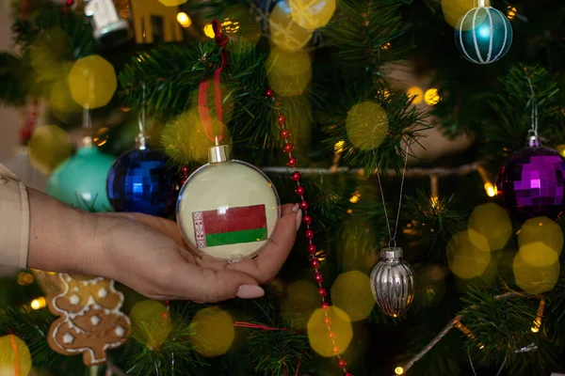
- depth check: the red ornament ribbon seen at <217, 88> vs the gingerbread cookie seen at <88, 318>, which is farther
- the gingerbread cookie
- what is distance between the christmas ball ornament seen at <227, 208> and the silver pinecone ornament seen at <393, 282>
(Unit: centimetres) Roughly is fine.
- about 14 cm
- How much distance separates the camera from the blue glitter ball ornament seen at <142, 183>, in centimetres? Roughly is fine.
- about 75 cm
